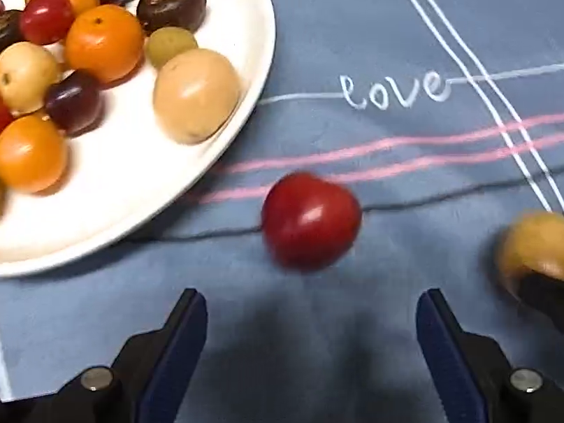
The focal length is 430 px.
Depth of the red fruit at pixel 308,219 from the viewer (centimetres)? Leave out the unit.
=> 16.4
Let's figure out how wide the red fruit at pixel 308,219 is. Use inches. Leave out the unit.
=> 1.5
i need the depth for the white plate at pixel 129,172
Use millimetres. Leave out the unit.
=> 193
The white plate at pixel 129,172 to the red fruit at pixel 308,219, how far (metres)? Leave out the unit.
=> 0.093
